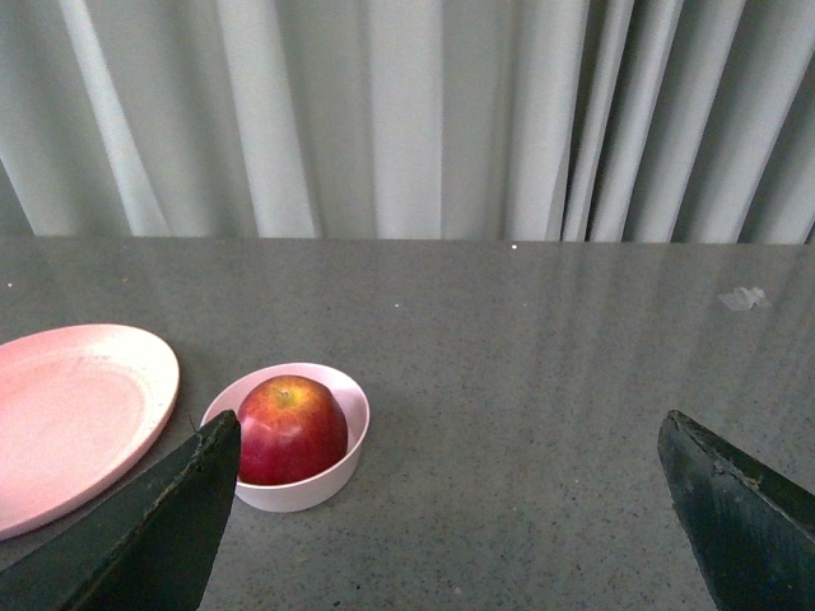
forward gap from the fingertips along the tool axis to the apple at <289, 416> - 0.17 metres
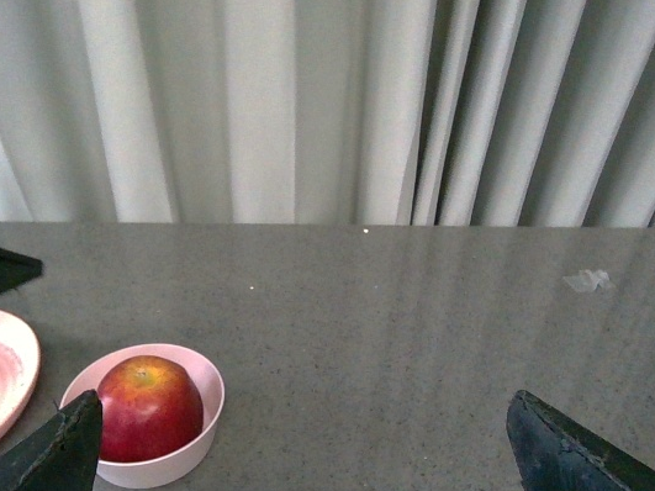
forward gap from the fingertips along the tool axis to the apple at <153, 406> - 0.17 metres
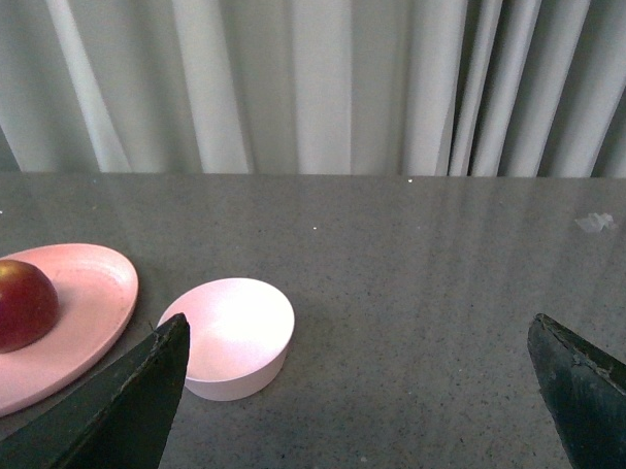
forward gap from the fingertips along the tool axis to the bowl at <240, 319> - 0.24 metres
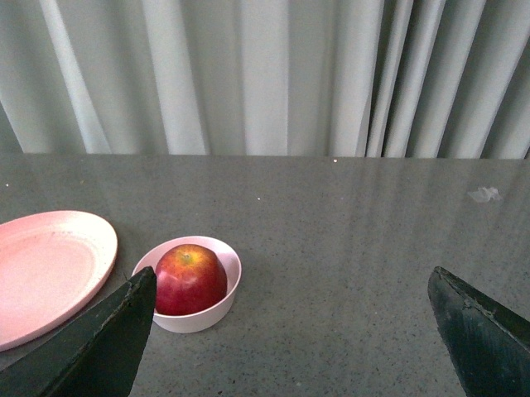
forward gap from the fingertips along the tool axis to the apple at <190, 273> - 0.17 metres
